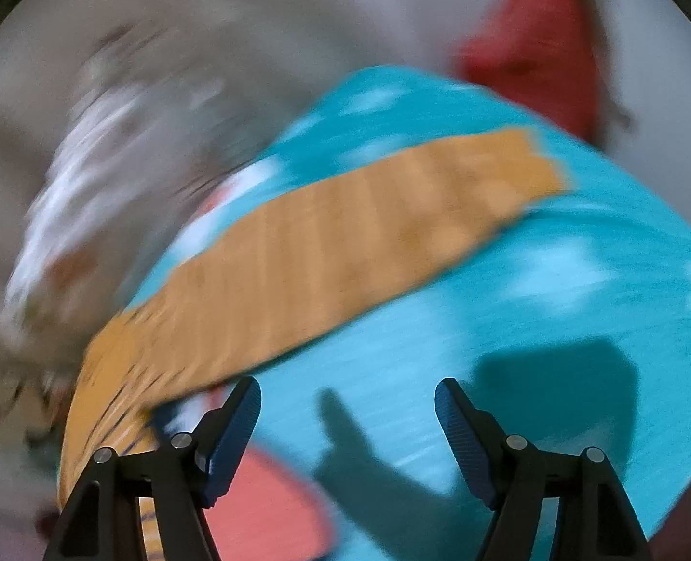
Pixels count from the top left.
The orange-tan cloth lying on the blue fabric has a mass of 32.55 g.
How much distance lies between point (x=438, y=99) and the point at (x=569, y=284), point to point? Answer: 9.2 in
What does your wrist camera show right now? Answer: Your two black gripper fingers are open above a blue, star-patterned fabric with a long orange-tan piece of cloth lying across it.
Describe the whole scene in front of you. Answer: A bright blue fabric with pale star shapes fills much of the view, and a long orange-tan piece of cloth stretches across it. Your black gripper fingers reach in from the bottom and a shadow falls on the blue fabric. Around it are a blurry whitish bundle on the left, a dark red item at the top right and a coral-coloured patch near the bottom.
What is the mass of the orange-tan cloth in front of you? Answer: 32.55 g
